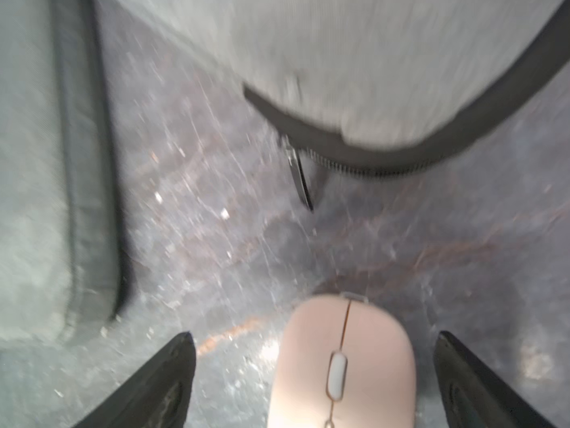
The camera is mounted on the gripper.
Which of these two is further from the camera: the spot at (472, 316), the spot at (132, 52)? The spot at (132, 52)
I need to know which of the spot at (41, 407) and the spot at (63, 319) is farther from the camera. The spot at (41, 407)
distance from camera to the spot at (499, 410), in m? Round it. Around 0.06 m
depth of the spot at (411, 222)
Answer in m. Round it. Around 0.11 m
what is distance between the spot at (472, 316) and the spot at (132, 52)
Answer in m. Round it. Around 0.24 m
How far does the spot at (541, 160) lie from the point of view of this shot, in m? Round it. Around 0.09 m
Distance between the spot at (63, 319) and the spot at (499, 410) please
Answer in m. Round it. Around 0.20 m
